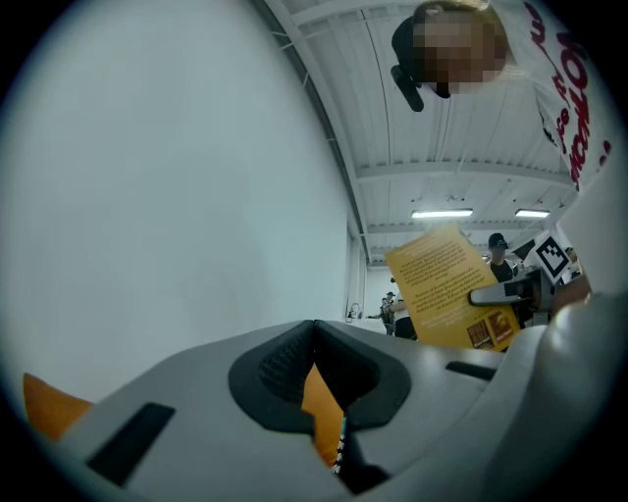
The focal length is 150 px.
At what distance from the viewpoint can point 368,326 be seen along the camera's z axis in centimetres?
155.5

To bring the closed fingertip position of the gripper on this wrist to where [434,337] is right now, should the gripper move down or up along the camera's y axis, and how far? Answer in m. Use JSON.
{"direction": "down", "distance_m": 0.097}

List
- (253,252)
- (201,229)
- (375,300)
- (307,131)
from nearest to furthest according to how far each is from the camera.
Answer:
(201,229) → (253,252) → (307,131) → (375,300)

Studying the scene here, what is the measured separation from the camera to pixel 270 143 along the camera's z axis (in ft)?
2.044

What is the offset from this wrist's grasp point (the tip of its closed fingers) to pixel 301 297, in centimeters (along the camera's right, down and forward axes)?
(-7.8, 24.1, 76.6)

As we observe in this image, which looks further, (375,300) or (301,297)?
(375,300)

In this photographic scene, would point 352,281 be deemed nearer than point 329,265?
No

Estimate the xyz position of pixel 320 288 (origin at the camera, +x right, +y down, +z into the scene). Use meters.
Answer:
(0.056, 0.316, 1.162)

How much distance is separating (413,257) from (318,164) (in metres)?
1.243

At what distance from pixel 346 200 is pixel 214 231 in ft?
7.419

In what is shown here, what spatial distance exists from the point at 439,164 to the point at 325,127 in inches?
65.65

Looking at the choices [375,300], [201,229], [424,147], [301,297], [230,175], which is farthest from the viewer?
[375,300]

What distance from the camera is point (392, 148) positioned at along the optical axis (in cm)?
162.9

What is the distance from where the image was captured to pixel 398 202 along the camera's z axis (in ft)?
8.730

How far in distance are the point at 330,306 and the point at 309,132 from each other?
1.583m

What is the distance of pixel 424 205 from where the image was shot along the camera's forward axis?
256.5 centimetres

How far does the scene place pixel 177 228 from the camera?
0.955 ft

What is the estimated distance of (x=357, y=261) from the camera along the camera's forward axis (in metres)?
3.683

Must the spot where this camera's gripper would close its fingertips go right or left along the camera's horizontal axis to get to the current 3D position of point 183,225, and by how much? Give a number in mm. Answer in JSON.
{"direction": "left", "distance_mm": 338}

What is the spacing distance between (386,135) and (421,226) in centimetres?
262.4

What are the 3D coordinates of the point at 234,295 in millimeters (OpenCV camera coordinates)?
(-261, 153, 445)

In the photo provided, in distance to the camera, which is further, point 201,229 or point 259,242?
point 259,242

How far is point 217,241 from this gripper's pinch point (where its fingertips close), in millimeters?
421

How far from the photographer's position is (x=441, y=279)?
219 millimetres

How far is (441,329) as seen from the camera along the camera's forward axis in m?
0.189

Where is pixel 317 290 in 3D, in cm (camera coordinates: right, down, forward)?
(3.1, 31.5, 110.3)

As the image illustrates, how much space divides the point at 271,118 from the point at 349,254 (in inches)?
129.21
